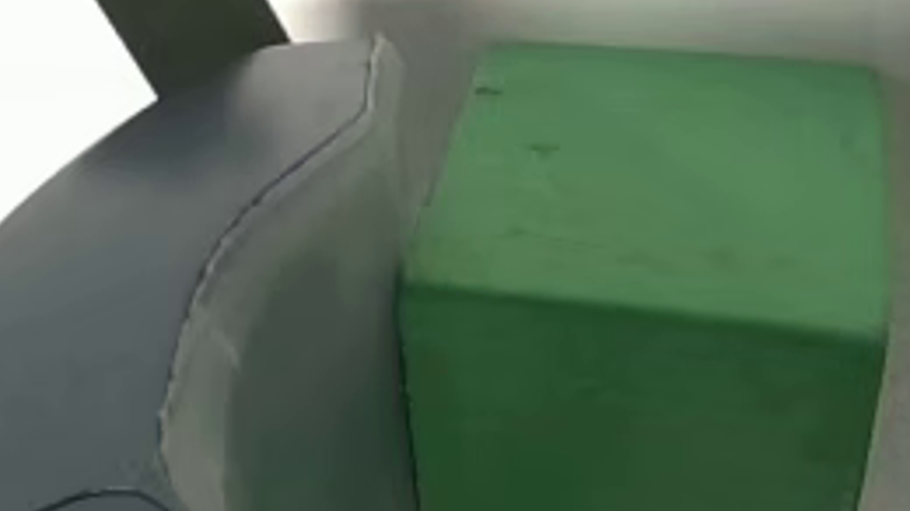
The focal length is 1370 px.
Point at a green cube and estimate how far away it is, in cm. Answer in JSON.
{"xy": [645, 285], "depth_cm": 11.5}
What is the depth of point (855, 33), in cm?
13.4
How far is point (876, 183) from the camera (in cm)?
12.2
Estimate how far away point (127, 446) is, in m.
0.077
